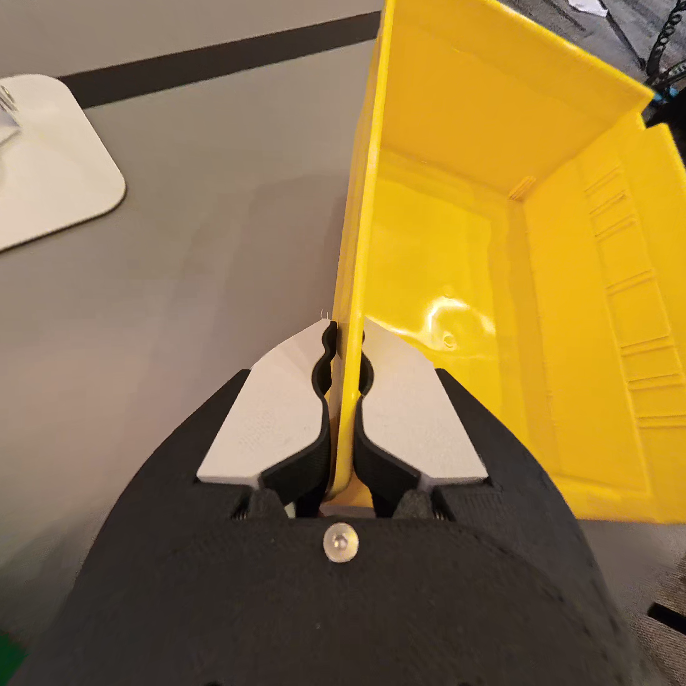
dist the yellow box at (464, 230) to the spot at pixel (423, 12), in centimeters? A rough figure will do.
14 cm.
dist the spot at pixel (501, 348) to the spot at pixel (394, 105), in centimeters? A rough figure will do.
21 cm.
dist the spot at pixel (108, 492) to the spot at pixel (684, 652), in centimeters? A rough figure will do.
163 cm.
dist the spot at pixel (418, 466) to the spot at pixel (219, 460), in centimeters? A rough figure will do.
5 cm.
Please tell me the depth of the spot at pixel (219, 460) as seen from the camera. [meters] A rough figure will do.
0.07 m.
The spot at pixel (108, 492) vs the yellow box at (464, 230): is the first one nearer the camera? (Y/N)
Y.
